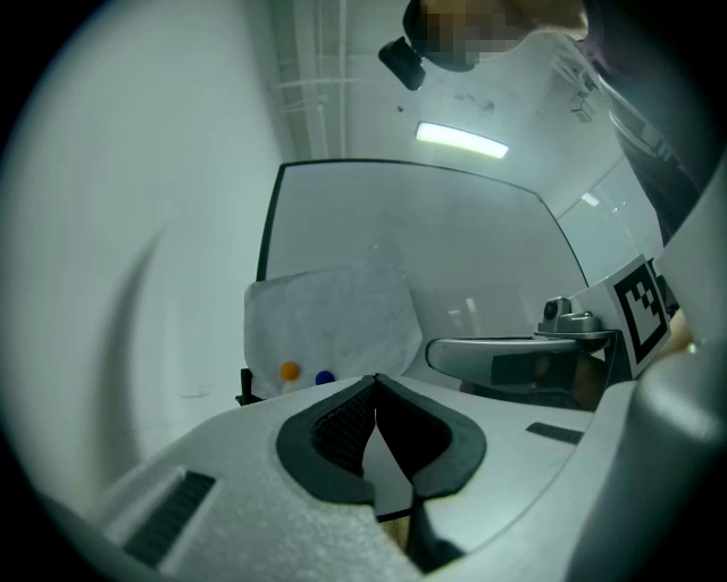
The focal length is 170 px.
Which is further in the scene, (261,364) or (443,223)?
(443,223)

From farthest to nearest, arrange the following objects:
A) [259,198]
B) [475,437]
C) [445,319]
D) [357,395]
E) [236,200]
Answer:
[259,198]
[236,200]
[445,319]
[357,395]
[475,437]

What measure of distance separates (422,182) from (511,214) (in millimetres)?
340

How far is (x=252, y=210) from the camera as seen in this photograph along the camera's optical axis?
81.5cm

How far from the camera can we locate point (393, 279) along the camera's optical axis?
0.290m

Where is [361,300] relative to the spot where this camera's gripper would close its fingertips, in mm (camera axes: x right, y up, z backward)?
(-15, 37, -175)

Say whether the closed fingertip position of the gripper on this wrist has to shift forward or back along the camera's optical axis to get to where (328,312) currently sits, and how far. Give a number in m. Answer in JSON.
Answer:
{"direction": "forward", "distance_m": 0.170}

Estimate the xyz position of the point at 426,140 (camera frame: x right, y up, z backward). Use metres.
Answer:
(0.540, 1.342, -1.197)

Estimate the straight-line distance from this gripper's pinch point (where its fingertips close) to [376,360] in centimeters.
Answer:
16.1

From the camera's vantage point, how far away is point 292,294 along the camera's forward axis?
28.4cm

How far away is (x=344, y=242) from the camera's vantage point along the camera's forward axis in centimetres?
34.4

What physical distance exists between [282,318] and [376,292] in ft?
0.546

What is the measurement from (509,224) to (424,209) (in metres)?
0.309

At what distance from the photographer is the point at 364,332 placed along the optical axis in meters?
0.273

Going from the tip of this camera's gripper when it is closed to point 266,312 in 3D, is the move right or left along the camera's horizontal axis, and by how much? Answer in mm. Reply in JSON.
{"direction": "left", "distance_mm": 181}

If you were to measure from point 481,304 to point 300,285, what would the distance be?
0.359m

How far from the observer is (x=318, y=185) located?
40.1cm

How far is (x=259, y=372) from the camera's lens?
0.239 m

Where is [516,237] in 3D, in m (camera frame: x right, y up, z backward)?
(0.461, 0.165, -0.416)

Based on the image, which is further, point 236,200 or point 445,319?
point 236,200

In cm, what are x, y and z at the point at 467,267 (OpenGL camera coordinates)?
(22.7, 5.2, -35.1)

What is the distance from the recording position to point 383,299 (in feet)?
0.935

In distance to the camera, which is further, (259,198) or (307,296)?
(259,198)

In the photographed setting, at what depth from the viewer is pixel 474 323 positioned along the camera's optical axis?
30.6 centimetres

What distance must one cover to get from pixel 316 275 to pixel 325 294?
39mm

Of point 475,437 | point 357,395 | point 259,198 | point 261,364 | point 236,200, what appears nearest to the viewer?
point 475,437

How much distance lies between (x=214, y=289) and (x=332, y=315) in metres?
0.568
